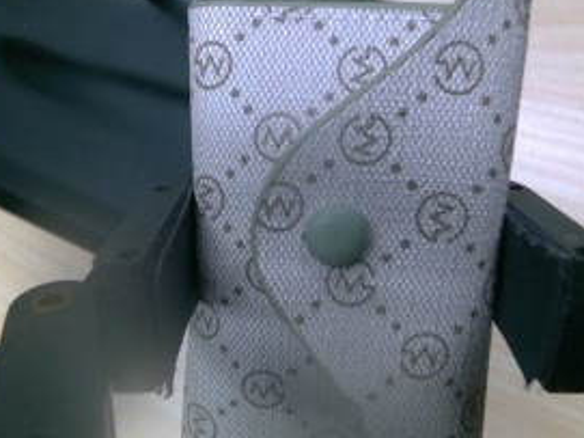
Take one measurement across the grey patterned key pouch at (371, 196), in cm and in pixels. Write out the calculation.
Actual size ≈ 5.1 cm
Endpoints: (196, 194), (504, 199)
Size in the image = √((504 - 196)² + (199 - 194)²) = 308 px
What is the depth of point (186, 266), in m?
0.081
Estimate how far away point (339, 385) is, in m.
0.079
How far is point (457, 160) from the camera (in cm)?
7.1
